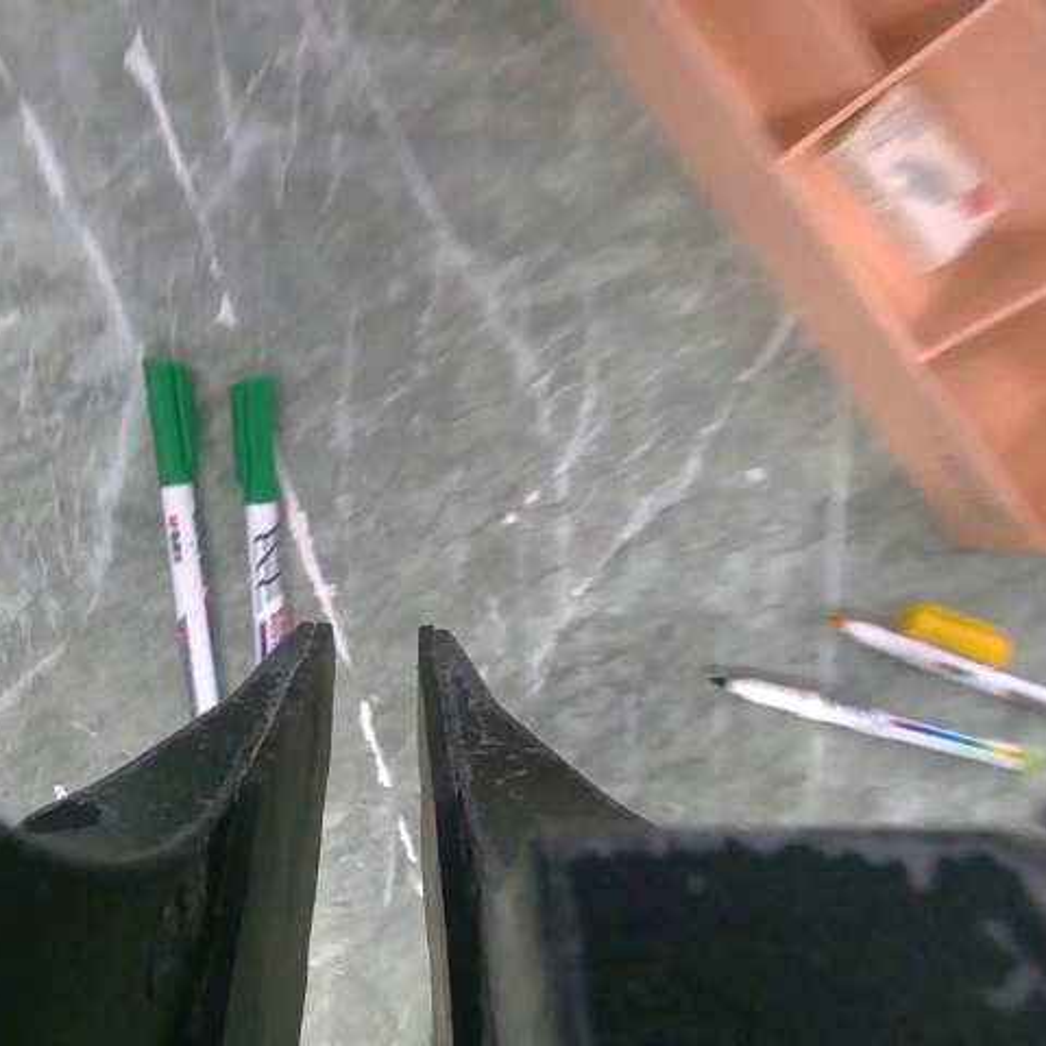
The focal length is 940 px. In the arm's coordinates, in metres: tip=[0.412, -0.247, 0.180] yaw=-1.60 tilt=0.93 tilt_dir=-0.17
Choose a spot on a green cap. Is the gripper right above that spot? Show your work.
Green cap: pixel (253, 456)
Spot straight below the gripper: (308, 597)
Offset right in the picture ≈ -0.018 m
Offset up in the picture ≈ 0.045 m
Picture right, in the arm's axes = (cos(yaw), sin(yaw)) = (cos(-1.60), sin(-1.60)) = (-0.029, -1.000)
Picture up, in the arm's axes = (-sin(yaw), cos(yaw)) = (1.000, -0.029)
Move = offset right · picture right + offset up · picture up = -0.018 · (-0.029, -1.000) + 0.045 · (1.000, -0.029) = (0.046, 0.017) m
New position = tip + move = (0.412, -0.247) + (0.046, 0.017) = (0.458, -0.230) m
Length of the move = √(0.046² + 0.017²) = 0.049 m
Lined up (within 0.02 m)? 0.049 ≥ 0.02, so no
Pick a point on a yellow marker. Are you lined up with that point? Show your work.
Yellow marker: pixel (929, 622)
Spot straight below the gripper: (308, 597)
Offset right in the picture ≈ 0.227 m
Offset up in the picture ≈ -0.009 m
Picture right, in the arm's axes = (cos(yaw), sin(yaw)) = (cos(-1.60), sin(-1.60)) = (-0.029, -1.000)
Picture up, in the arm's axes = (-sin(yaw), cos(yaw)) = (1.000, -0.029)
Move = offset right · picture right + offset up · picture up = 0.227 · (-0.029, -1.000) + (-0.009) · (1.000, -0.029) = (-0.016, -0.227) m
New position = tip + move = (0.412, -0.247) + (-0.016, -0.227) = (0.396, -0.474) m
Length of the move = √((-0.016)² + (-0.227)²) = 0.228 m
Lined up (within 0.02 m)? 0.228 ≥ 0.02, so no
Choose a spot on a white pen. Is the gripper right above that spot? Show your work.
White pen: pixel (748, 687)
Spot straight below the gripper: (308, 597)
Offset right in the picture ≈ 0.156 m
Offset up in the picture ≈ -0.032 m
Picture right, in the arm's axes = (cos(yaw), sin(yaw)) = (cos(-1.60), sin(-1.60)) = (-0.029, -1.000)
Picture up, in the arm's axes = (-sin(yaw), cos(yaw)) = (1.000, -0.029)
Move = offset right · picture right + offset up · picture up = 0.156 · (-0.029, -1.000) + (-0.032) · (1.000, -0.029) = (-0.037, -0.155) m
New position = tip + move = (0.412, -0.247) + (-0.037, -0.155) = (0.375, -0.402) m
Length of the move = √((-0.037)² + (-0.155)²) = 0.159 m
Lined up (within 0.02 m)? 0.159 ≥ 0.02, so no
